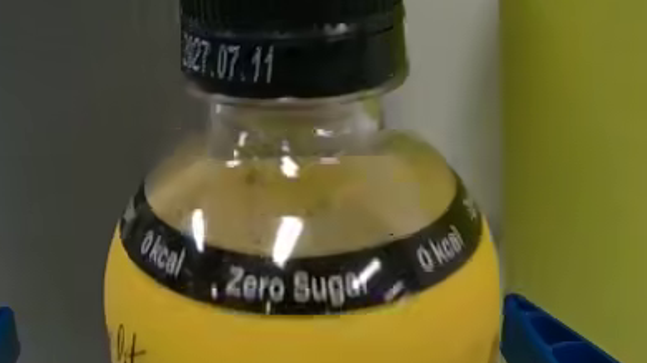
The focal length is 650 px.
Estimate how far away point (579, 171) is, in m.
0.192
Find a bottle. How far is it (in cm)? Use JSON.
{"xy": [302, 340], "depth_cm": 7.7}
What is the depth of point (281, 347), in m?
0.077
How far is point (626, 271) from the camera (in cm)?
18.9
